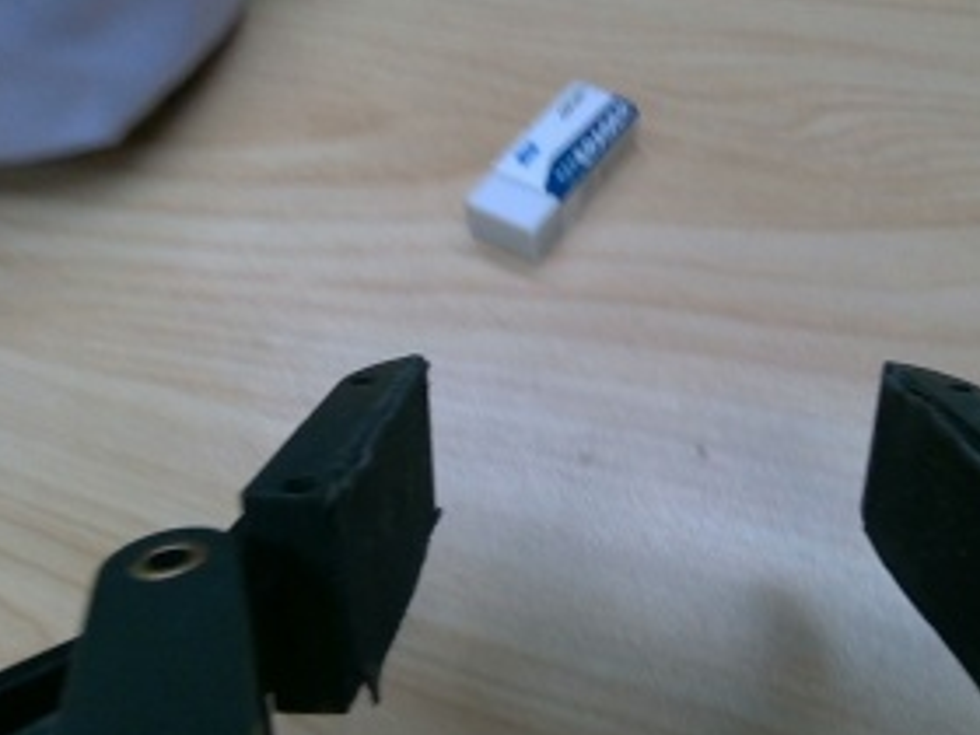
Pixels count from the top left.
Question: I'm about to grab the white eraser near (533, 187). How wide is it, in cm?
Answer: 1.8

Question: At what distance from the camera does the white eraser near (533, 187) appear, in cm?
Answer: 15.2

